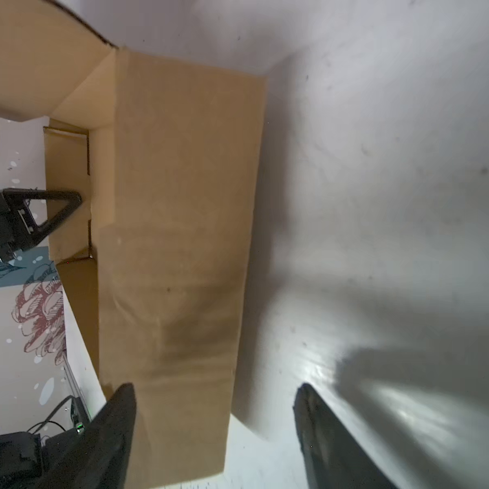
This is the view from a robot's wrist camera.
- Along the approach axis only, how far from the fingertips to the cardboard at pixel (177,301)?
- Around 0.020 meters
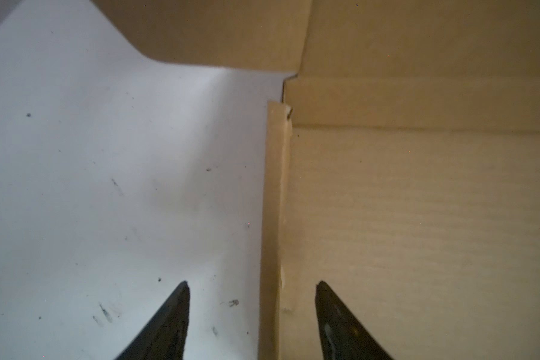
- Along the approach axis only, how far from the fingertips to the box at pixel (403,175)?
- Around 0.046 meters
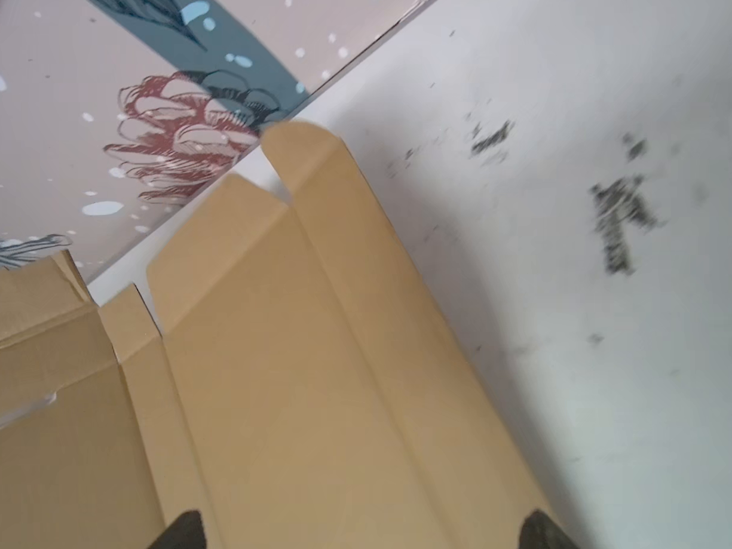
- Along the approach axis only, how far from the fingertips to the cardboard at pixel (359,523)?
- Around 0.088 meters
